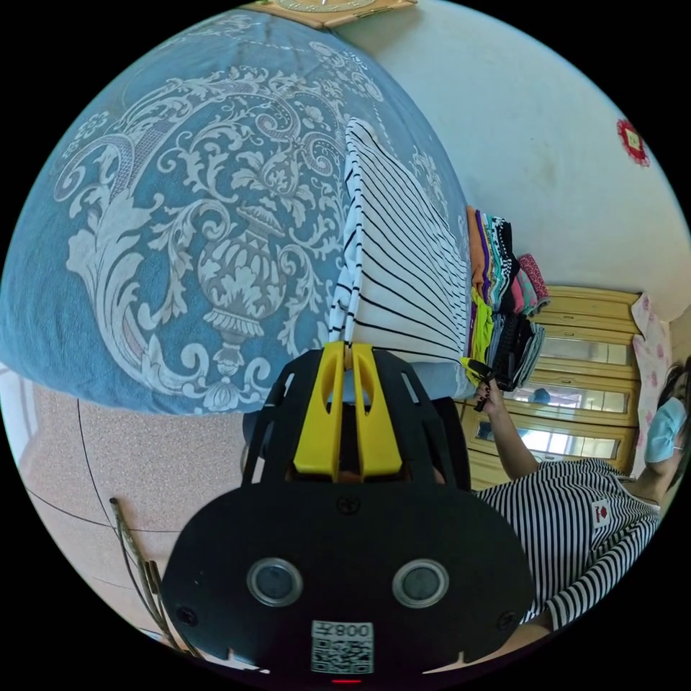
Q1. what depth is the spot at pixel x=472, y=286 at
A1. The distance between the lens and the spot at pixel x=472, y=286 is 94.3 centimetres.

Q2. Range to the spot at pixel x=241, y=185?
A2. The spot at pixel x=241, y=185 sits 14.5 centimetres from the camera.

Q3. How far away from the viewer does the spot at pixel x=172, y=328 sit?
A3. The z-distance from the camera to the spot at pixel x=172, y=328 is 12.2 centimetres.

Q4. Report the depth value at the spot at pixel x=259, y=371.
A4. The depth of the spot at pixel x=259, y=371 is 18.2 centimetres.

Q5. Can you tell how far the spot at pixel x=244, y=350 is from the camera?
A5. The camera sees the spot at pixel x=244, y=350 at a depth of 16.9 centimetres.

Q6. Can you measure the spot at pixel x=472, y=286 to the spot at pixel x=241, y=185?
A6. In the real scene, the spot at pixel x=472, y=286 and the spot at pixel x=241, y=185 are separated by 113.3 centimetres, point to point.

